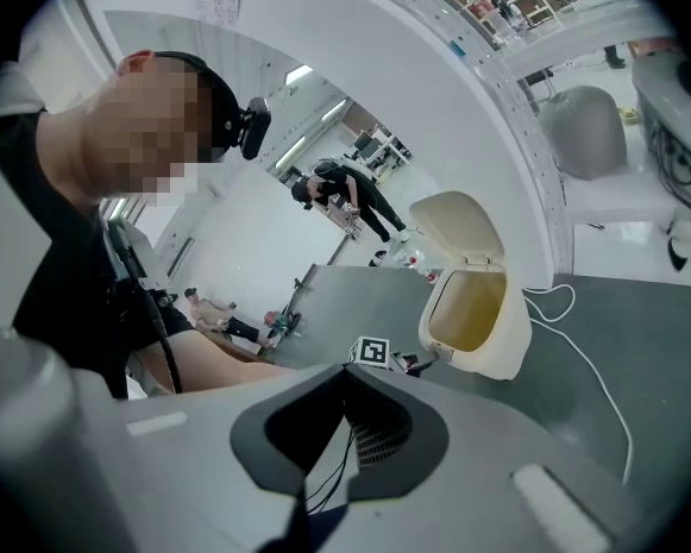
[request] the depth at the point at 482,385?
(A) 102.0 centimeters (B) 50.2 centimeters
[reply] B
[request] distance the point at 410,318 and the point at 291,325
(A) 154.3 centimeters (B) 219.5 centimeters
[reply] B
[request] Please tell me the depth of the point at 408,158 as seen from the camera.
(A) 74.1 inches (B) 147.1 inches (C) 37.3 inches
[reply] B
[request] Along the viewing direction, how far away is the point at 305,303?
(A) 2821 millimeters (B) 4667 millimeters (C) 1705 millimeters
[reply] A
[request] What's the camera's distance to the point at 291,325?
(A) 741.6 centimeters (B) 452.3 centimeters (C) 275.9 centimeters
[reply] C
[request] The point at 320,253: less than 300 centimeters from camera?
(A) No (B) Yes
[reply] A
